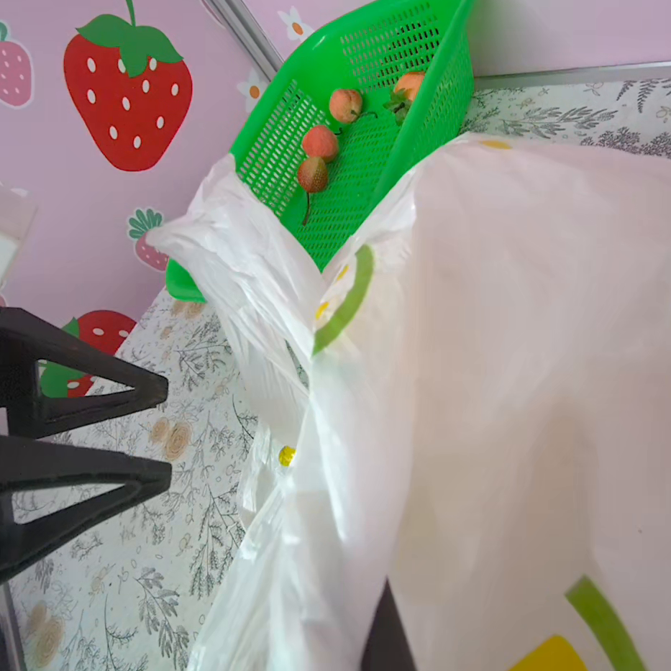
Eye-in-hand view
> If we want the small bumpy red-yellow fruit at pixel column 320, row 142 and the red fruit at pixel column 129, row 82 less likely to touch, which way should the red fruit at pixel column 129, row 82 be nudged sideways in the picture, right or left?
left
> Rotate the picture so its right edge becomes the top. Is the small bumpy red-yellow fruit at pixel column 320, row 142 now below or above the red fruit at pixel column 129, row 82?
above
